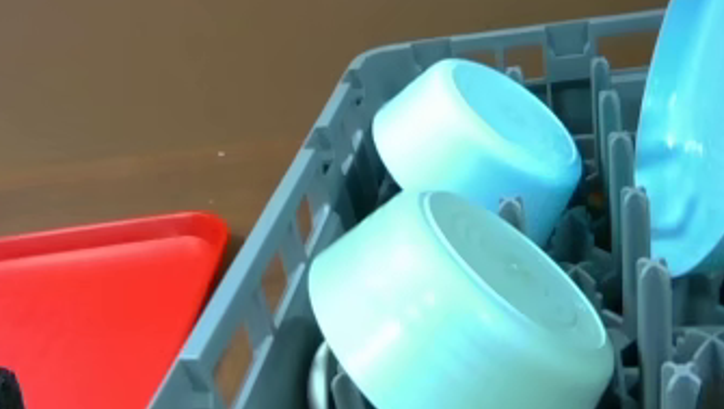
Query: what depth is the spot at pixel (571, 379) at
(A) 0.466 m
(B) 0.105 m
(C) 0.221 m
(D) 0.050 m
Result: (C) 0.221 m
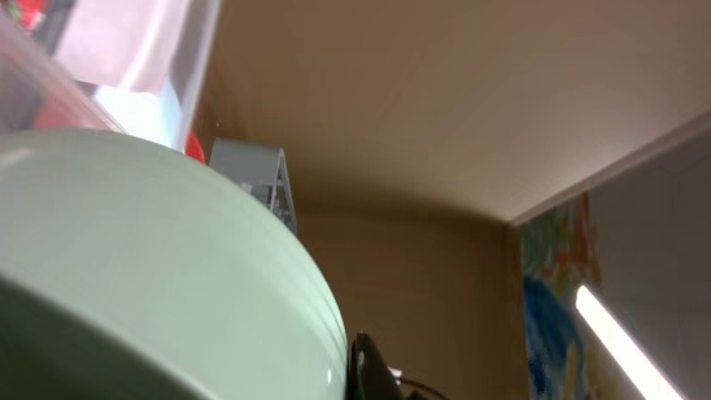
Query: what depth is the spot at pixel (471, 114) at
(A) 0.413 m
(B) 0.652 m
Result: (B) 0.652 m
